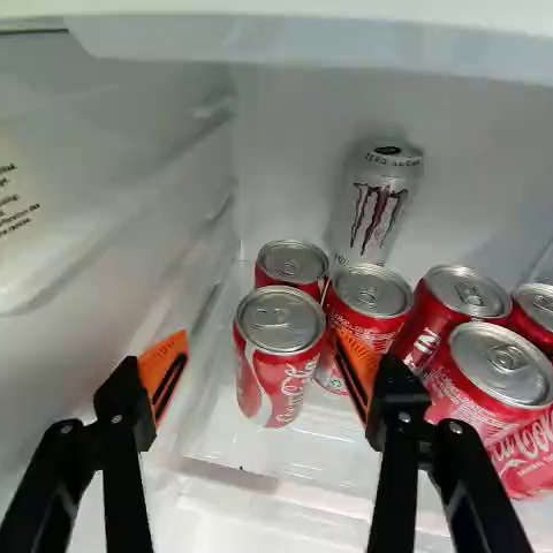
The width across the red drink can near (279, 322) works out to 4.7cm.
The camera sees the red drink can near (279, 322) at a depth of 16.2cm.
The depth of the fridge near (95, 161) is 11.9cm.
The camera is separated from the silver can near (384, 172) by 24.1cm.
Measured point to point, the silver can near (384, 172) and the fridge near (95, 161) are 22.3cm apart.
